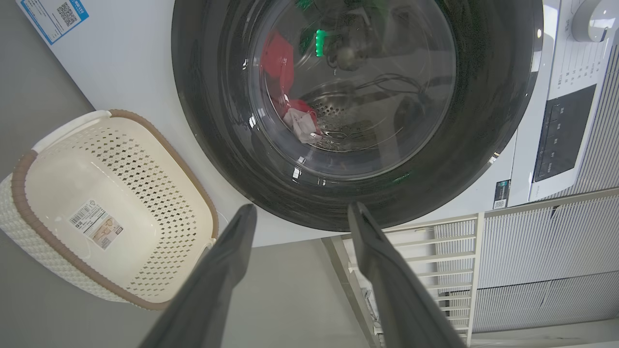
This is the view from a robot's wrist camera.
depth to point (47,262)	0.298m
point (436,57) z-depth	0.338m
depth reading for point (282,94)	0.472m
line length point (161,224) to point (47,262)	0.233m
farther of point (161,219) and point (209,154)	Point (161,219)
